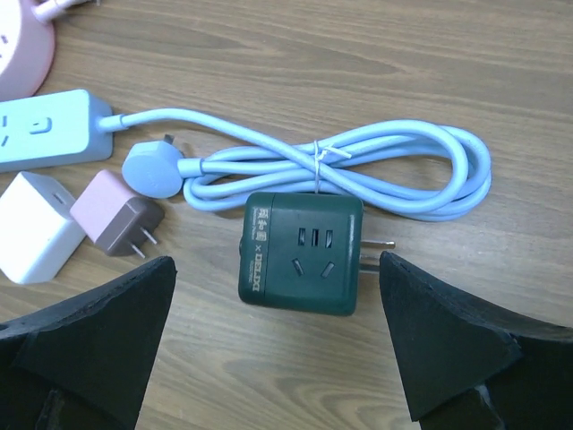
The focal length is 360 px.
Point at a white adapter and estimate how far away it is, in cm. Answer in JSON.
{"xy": [40, 235], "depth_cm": 22.7}
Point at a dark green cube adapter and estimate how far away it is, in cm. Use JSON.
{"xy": [299, 248], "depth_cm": 16.2}
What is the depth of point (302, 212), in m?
0.163
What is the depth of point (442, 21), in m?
0.218
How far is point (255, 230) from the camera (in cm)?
16.6
